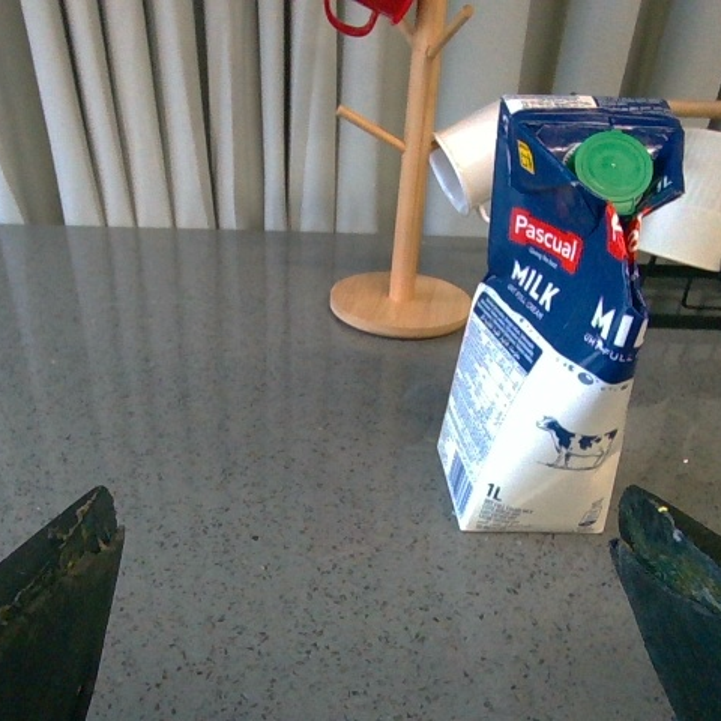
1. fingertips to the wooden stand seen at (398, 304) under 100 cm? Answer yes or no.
yes
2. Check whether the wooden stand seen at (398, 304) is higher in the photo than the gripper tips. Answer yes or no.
yes
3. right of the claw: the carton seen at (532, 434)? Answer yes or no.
yes
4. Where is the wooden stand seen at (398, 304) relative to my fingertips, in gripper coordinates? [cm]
right: 7.5 cm / down: 14.2 cm / forward: 40.3 cm
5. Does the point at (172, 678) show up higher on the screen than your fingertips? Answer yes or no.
no
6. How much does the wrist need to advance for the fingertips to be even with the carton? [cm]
13.3 cm
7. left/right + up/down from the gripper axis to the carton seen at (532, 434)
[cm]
right: 9.1 cm / down: 8.5 cm
